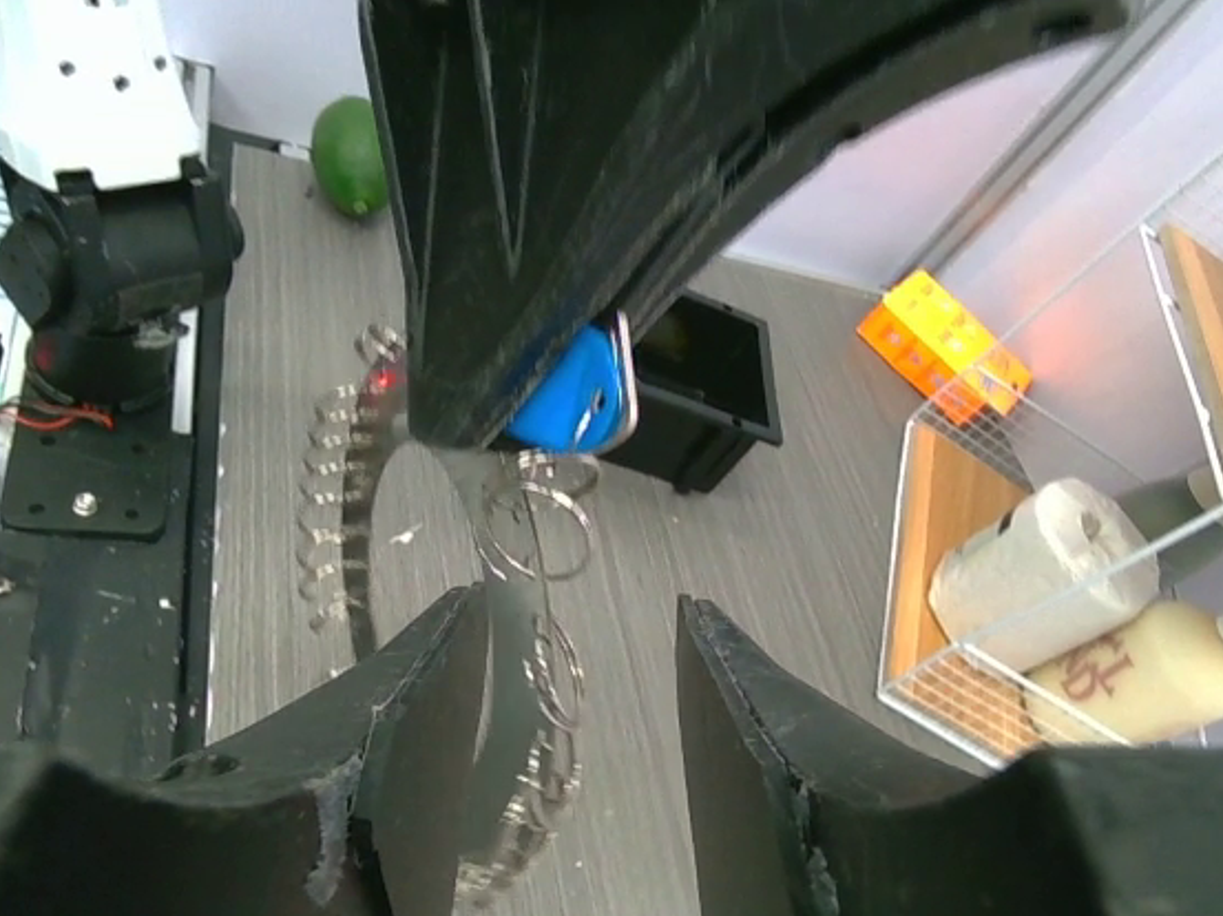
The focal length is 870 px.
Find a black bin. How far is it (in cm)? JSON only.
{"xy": [706, 357], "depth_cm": 64.0}
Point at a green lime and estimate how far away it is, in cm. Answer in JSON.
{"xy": [348, 158], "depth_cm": 57.8}
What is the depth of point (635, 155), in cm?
11.2
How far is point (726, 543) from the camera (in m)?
0.593
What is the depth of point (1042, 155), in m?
0.823
